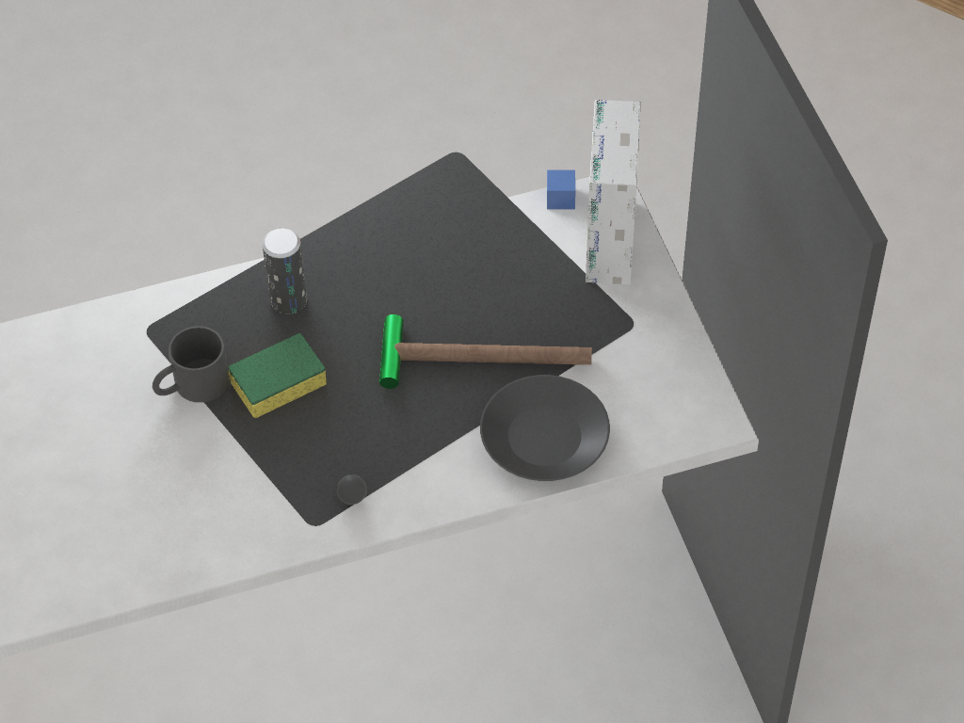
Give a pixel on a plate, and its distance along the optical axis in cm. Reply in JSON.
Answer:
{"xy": [544, 427], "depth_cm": 304.1}

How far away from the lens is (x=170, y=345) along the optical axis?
304.4cm

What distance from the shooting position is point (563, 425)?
3043 mm

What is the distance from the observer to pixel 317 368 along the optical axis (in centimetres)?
306.4

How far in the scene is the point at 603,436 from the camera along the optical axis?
9.876 feet

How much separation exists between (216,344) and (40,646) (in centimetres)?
48.5

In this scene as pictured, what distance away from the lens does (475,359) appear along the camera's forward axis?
3.10m

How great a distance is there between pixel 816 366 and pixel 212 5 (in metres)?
2.25

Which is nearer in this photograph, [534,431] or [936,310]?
[534,431]

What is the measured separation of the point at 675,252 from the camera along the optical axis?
4454 mm

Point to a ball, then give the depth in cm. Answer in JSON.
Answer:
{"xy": [351, 490], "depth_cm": 294.5}

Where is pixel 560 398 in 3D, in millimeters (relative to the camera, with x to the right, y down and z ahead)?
(108, 51, 3064)

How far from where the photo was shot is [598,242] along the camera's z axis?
312.4 cm

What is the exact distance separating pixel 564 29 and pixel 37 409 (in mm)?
2084

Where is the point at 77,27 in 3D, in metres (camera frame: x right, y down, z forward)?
(-0.882, -0.728, 4.856)

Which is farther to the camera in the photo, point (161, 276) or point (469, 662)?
point (161, 276)

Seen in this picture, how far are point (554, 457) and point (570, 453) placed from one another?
0.02m

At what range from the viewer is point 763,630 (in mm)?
3670

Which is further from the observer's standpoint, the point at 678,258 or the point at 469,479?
the point at 678,258
